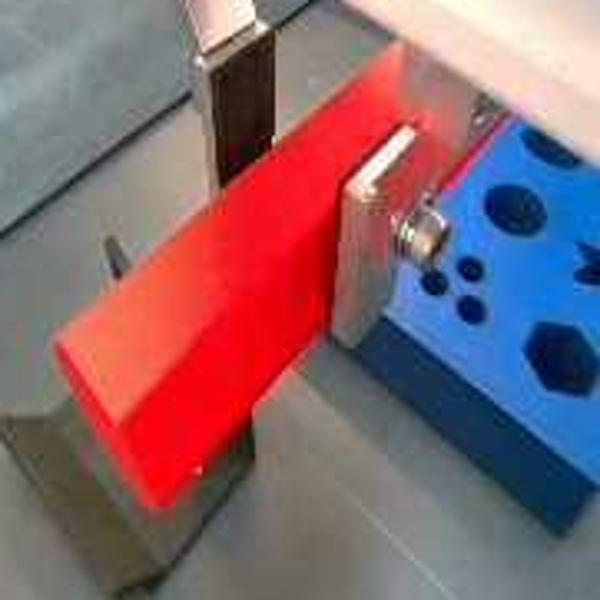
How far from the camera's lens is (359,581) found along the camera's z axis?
0.288 meters

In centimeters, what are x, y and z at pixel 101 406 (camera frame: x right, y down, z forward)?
(-4.0, 1.6, 10.0)

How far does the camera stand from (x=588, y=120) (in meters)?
0.066

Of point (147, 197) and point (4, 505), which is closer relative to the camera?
point (4, 505)

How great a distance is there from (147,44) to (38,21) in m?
0.098

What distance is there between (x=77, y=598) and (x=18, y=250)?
23.9 cm

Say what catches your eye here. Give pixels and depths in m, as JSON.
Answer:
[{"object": "blue board", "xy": [538, 323], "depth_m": 0.321}, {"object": "dark fixture", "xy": [114, 488], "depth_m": 0.308}]

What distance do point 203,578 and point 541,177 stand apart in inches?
12.35

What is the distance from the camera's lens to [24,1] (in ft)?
1.488

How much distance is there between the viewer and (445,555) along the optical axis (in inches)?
11.68

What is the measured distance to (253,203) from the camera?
12.6 centimetres

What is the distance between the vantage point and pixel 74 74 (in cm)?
46.9

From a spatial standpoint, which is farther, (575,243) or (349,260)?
(575,243)

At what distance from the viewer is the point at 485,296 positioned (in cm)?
33.0

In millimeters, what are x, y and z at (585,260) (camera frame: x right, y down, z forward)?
(186, -19, 348)

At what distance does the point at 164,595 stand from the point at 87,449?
0.293 feet

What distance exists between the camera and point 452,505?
12.30 inches

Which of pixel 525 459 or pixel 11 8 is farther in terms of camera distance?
pixel 11 8
